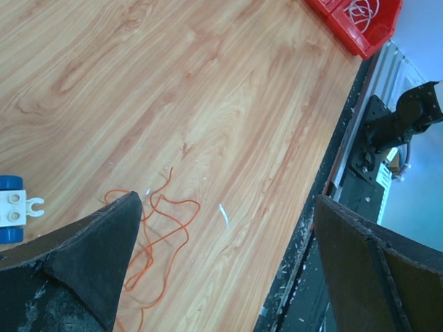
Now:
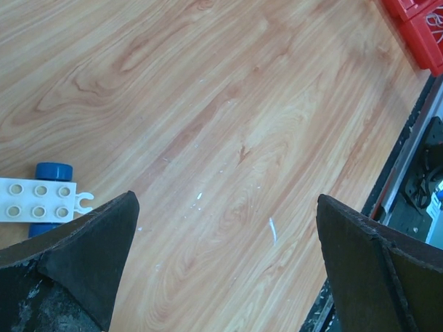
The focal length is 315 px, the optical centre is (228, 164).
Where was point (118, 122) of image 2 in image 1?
[62, 136]
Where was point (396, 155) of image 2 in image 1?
[339, 135]
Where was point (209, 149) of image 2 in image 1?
[152, 149]
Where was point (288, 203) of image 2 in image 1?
[236, 188]
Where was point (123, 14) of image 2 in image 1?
[56, 43]
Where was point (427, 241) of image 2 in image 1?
[382, 209]
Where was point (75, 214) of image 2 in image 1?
[28, 217]
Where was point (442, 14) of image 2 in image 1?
[364, 5]
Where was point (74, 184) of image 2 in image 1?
[24, 192]
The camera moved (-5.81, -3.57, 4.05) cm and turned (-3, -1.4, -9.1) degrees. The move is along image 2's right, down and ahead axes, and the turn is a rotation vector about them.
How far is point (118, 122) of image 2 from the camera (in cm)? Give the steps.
Same point in image 1: (62, 136)
Lens distortion: small
With the camera's turn undone = (62, 136) rotated by (3, 1.4, 9.1) degrees = (78, 95)
Parallax in x = 78 − 118 = -40 px
Pixels from centre = 78 − 228 = -150 px
Depth = (focal length × move right − pixels from centre × move ahead) ÷ parallax = (315 × (-5.81) − (-150) × 4.05) ÷ (-40) = (-1830.15 − (-607.5)) ÷ (-40) = -1222.65 ÷ (-40) = 30.6 cm
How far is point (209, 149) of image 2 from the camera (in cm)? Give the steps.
Same point in image 1: (152, 149)
Lens distortion: small
With the camera's turn undone = (152, 149) rotated by (3, 1.4, 9.1) degrees = (164, 121)
Parallax in x = 164 − 209 = -45 px
Pixels from centre = 164 − 228 = -64 px
Depth = (focal length × move right − pixels from centre × move ahead) ÷ parallax = (315 × (-5.81) − (-64) × 4.05) ÷ (-45) = (-1830.15 − (-259.2)) ÷ (-45) = -1570.95 ÷ (-45) = 34.9 cm
